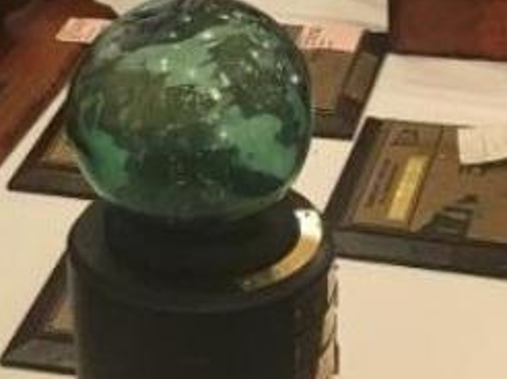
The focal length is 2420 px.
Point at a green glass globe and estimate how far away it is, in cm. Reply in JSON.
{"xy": [192, 110], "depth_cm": 137.8}
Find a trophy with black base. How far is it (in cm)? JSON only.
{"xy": [200, 299], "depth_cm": 138.8}
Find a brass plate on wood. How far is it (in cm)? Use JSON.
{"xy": [448, 202], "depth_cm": 175.8}
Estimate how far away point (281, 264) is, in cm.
140.5
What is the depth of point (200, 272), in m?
1.40
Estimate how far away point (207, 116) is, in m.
1.38
